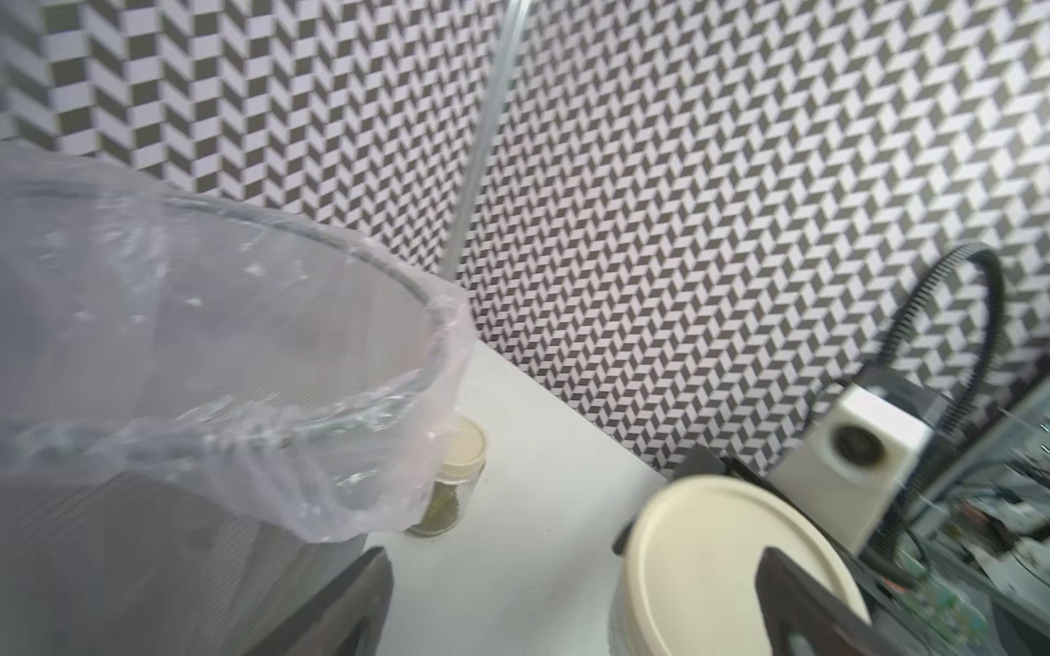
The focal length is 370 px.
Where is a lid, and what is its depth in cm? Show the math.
Pixel: (465, 461)
Edges: (459, 479), (474, 423)
Apparent size = sqrt((474 - 459)^2 + (479 - 423)^2) = 58 px
True size ≈ 6.1 cm
Distance = focal length * true size / apparent size = 370 * 6.1 / 58 = 38.9 cm
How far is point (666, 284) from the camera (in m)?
0.68
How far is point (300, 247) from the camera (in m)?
0.29
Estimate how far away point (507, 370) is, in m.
0.80
